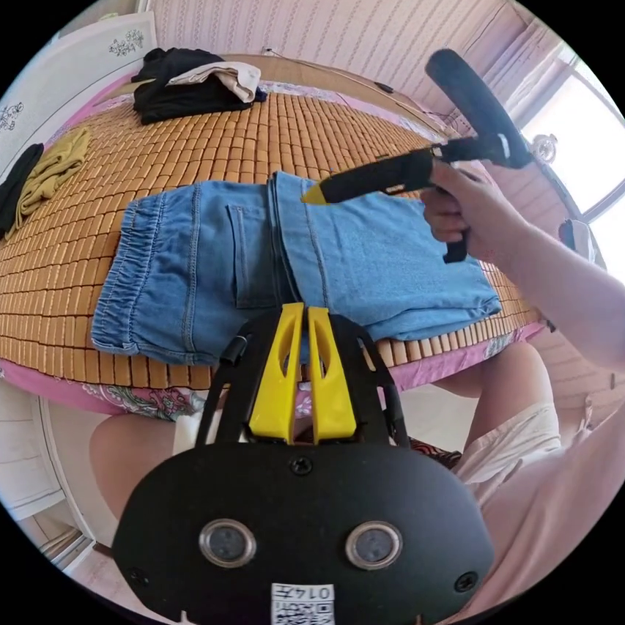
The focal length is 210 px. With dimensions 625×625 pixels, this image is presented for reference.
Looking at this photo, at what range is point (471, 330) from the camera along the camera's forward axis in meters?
0.331

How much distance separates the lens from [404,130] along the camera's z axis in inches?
22.53

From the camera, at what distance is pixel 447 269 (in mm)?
345

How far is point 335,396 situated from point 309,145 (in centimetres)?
49.2

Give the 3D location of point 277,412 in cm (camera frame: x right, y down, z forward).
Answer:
(-1.2, 3.4, 6.6)

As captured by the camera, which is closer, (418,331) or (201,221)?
(201,221)

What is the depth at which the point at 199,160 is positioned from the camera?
0.914 ft

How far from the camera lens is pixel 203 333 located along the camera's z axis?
198mm

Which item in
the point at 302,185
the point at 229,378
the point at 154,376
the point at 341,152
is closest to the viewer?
the point at 229,378

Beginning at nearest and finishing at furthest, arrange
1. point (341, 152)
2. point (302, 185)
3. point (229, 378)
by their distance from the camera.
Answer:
1. point (229, 378)
2. point (302, 185)
3. point (341, 152)

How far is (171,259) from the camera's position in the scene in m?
0.195

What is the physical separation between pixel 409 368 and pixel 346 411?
0.837ft

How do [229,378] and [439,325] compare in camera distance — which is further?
[439,325]

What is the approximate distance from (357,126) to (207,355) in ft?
2.324

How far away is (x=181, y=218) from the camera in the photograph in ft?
0.683

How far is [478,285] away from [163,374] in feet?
1.898

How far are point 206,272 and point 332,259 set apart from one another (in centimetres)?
15.6

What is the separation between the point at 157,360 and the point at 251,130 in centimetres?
47.8

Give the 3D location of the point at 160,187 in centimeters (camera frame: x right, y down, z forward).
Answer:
(-24.5, -19.7, 24.0)

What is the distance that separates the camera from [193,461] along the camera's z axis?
44 millimetres

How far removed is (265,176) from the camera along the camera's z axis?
302 mm

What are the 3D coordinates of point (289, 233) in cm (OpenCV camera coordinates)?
(-3.0, -10.3, 25.6)

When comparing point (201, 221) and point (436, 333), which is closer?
point (201, 221)
